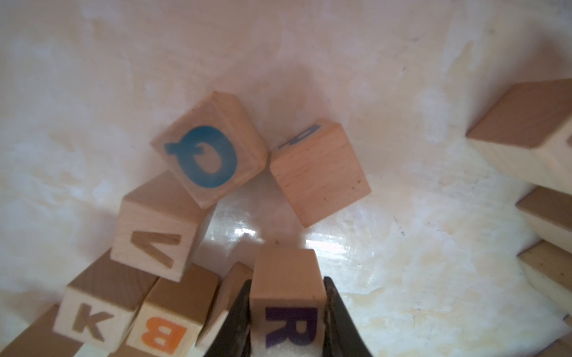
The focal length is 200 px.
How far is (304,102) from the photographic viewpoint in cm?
9.3

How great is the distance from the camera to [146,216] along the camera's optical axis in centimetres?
7.7

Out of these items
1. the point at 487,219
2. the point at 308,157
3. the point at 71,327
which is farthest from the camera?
the point at 487,219

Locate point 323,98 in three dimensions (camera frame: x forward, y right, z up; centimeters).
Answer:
(9.3, 1.9, 3.3)

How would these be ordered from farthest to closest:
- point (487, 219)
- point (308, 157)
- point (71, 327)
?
point (487, 219)
point (71, 327)
point (308, 157)

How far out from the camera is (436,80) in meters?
0.09

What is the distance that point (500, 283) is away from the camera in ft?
0.42

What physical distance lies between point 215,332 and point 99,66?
12.7cm

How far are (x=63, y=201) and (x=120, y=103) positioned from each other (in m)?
0.06

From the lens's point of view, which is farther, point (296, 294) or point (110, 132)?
point (110, 132)

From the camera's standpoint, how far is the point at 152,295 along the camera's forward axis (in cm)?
9.4

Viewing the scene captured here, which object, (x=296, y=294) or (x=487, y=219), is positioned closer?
(x=296, y=294)

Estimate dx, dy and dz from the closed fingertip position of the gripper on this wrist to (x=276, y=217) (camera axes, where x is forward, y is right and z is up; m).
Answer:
(0.016, -0.003, 0.028)

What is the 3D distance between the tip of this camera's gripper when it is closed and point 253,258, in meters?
0.03

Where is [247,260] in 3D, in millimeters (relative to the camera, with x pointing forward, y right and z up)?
(119, -21, -47)

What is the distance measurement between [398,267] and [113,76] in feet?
0.58

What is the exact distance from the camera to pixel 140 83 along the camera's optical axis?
90mm

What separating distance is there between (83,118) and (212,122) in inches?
2.98

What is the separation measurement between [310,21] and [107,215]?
136 millimetres

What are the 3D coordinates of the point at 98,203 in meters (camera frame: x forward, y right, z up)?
(0.107, -0.098, -0.014)

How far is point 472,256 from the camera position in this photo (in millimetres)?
121

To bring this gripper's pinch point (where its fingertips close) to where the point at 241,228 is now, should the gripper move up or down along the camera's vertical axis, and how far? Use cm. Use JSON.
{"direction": "up", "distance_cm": 2.3}

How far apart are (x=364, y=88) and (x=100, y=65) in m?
0.12

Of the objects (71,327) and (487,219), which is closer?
(71,327)

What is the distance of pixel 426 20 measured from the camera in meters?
0.08

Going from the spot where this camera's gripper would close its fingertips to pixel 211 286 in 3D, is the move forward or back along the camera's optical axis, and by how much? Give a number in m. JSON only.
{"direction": "forward", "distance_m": 0.018}

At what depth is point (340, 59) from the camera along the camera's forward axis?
0.09 meters
